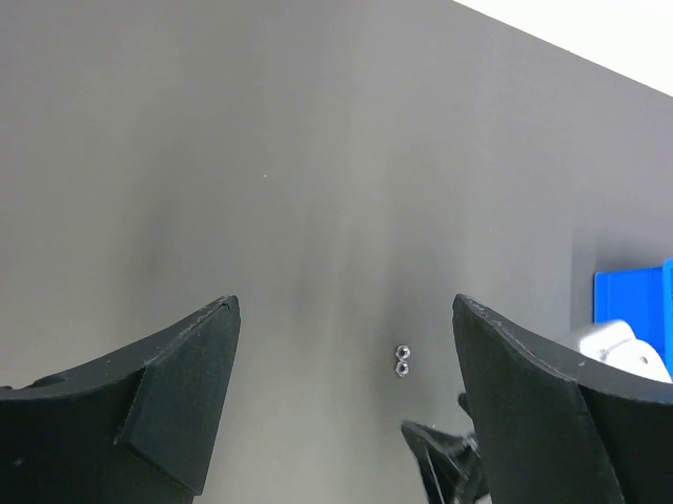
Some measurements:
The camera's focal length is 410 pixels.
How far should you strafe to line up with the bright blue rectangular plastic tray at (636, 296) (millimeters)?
Approximately 312 millimeters right.
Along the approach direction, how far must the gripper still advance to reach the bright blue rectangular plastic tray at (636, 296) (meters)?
The bright blue rectangular plastic tray at (636, 296) is 0.165 meters ahead.
